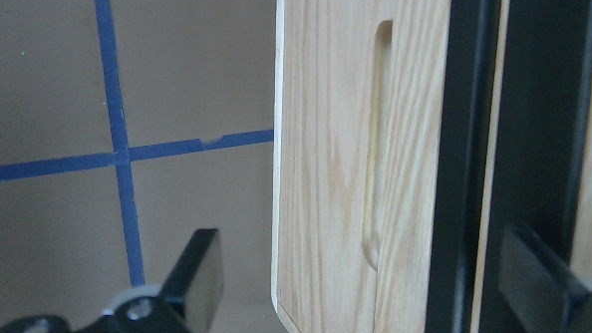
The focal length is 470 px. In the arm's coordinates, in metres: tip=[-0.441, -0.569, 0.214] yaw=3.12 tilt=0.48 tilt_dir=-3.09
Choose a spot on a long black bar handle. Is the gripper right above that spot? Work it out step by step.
Long black bar handle: at (468, 140)
Spot straight below the gripper: (218, 137)
Offset right in the image ≈ 0.015 m
Offset up in the image ≈ 0.039 m
Image right, in the arm's axes = (cos(yaw), sin(yaw)) = (cos(3.12), sin(3.12)) = (-1.000, 0.022)
Image up, in the arm's axes = (-sin(yaw), cos(yaw)) = (-0.022, -1.000)
Move = offset right × image right + offset up × image up = 0.015 × (-1.000, 0.022) + 0.039 × (-0.022, -1.000) = (-0.016, -0.039) m
Goal = tip + move = (-0.441, -0.569) + (-0.016, -0.039) = (-0.457, -0.608) m
Distance to move = √((-0.016)² + (-0.039)²) = 0.042 m
Lined up (within 0.02 m)? 0.042 ≥ 0.02, so no
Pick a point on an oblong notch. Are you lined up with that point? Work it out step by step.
Oblong notch: at (377, 140)
Spot straight below the gripper: (218, 137)
Offset right in the image ≈ 0.046 m
Offset up in the image ≈ 0.019 m
Image right, in the arm's axes = (cos(yaw), sin(yaw)) = (cos(3.12), sin(3.12)) = (-1.000, 0.022)
Image up, in the arm's axes = (-sin(yaw), cos(yaw)) = (-0.022, -1.000)
Move = offset right × image right + offset up × image up = 0.046 × (-1.000, 0.022) + 0.019 × (-0.022, -1.000) = (-0.046, -0.018) m
Goal = tip + move = (-0.441, -0.569) + (-0.046, -0.018) = (-0.487, -0.587) m
Distance to move = √((-0.046)² + (-0.018)²) = 0.049 m
Lined up (within 0.02 m)? 0.049 ≥ 0.02, so no
